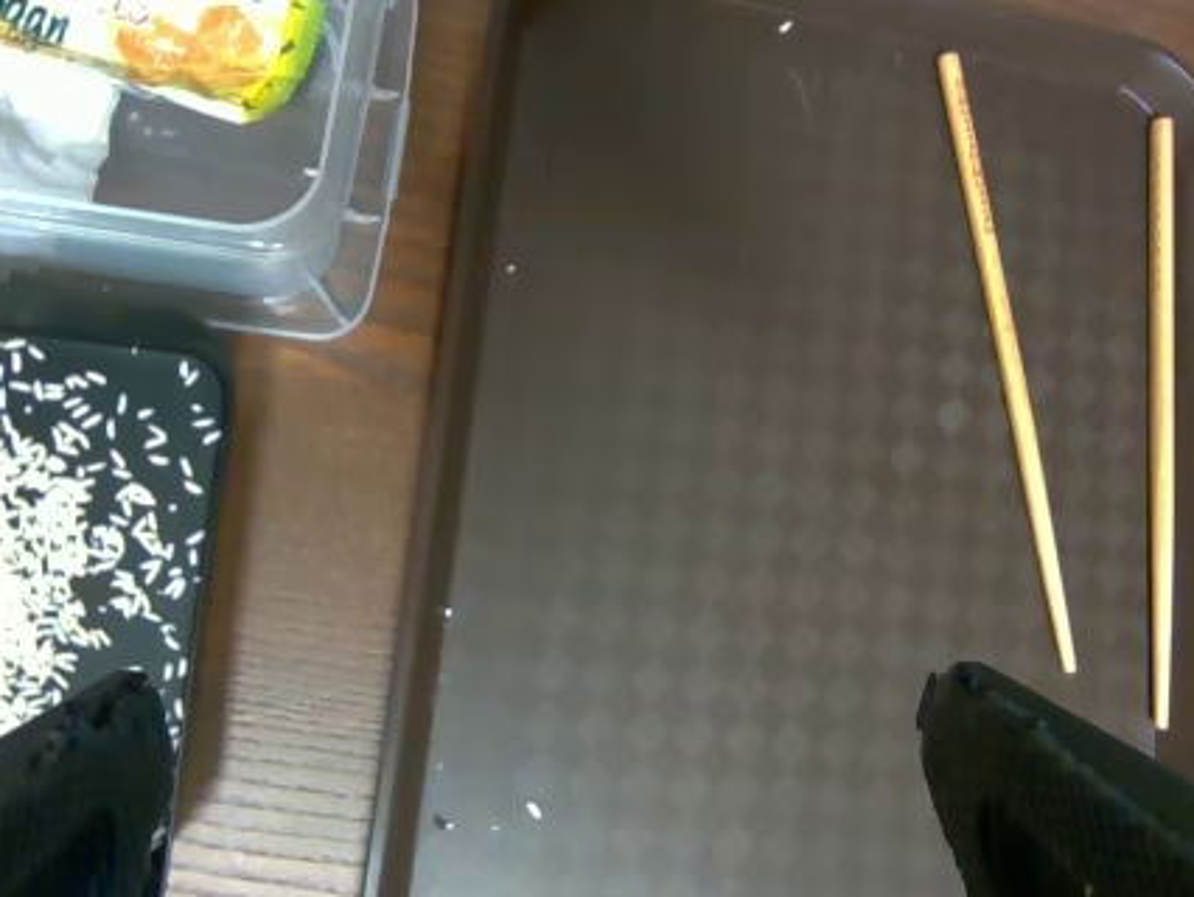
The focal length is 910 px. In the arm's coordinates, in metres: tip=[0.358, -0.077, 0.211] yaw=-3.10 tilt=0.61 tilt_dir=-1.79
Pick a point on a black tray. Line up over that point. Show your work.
Black tray: pixel (721, 536)
Going straight down, the gripper lands at: (422, 579)
Offset right in the image ≈ 0.106 m
Offset up in the image ≈ 0.015 m
Image right, in the arm's axes = (cos(yaw), sin(yaw)) = (cos(-3.10), sin(-3.10)) = (-0.999, -0.042)
Image up, in the arm's axes = (-sin(yaw), cos(yaw)) = (0.042, -0.999)
Move = offset right × image right + offset up × image up = 0.106 × (-0.999, -0.042) + 0.015 × (0.042, -0.999) = (-0.105, -0.019) m
Goal = tip + move = (0.358, -0.077) + (-0.105, -0.019) = (0.253, -0.096) m
Distance to move = √((-0.105)² + (-0.019)²) = 0.107 m
Already lined up (within 0.02 m)? 0.107 ≥ 0.02, so no
